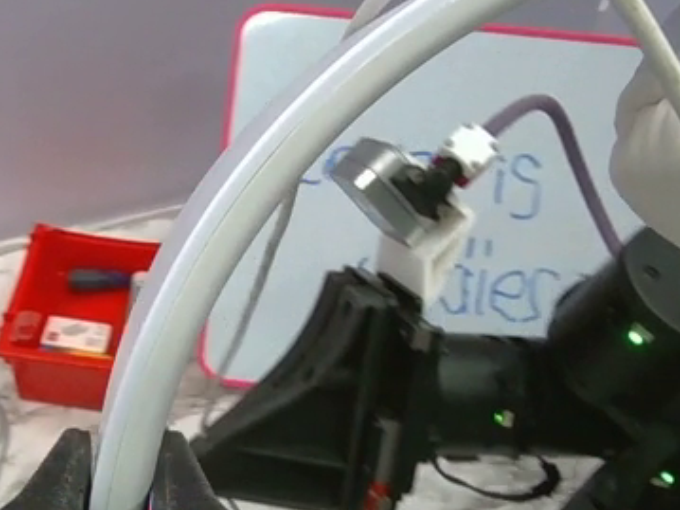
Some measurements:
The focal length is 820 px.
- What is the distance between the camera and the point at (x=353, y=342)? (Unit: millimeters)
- 347 mm
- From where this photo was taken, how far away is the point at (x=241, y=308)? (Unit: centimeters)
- 66.4 cm
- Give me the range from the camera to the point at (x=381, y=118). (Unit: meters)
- 0.665 m
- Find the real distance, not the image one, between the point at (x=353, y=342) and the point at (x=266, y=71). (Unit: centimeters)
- 35.9 cm
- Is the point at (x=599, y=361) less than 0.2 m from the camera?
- no
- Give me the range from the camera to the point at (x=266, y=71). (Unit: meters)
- 0.652 m
